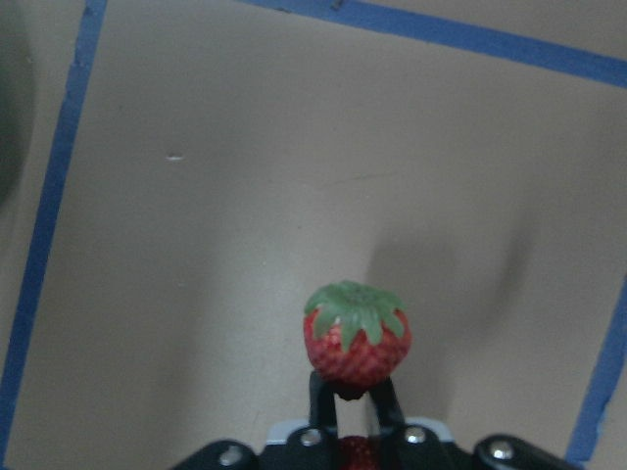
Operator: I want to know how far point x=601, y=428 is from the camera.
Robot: roughly 169 millimetres
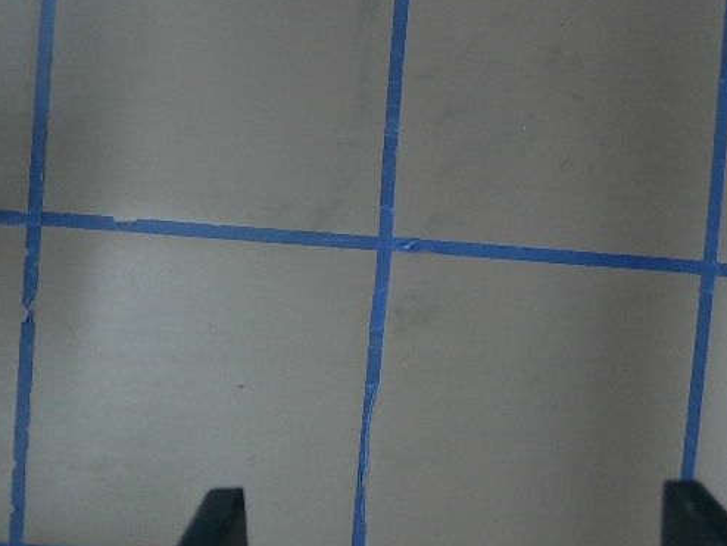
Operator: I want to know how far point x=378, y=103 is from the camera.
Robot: roughly 476 millimetres
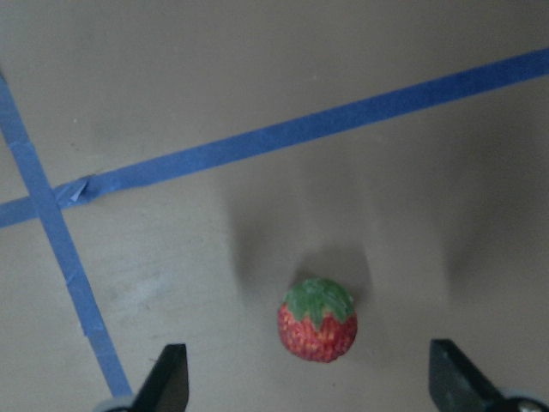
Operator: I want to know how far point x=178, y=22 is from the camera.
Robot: roughly 152 millimetres
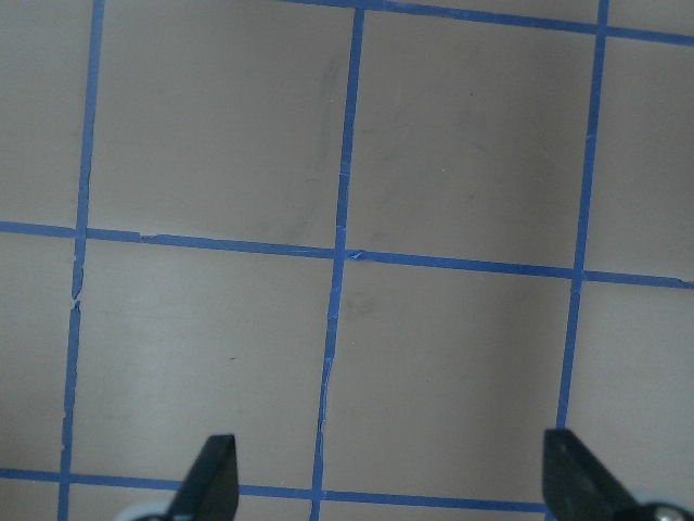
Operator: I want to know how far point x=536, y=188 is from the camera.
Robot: roughly 489 millimetres
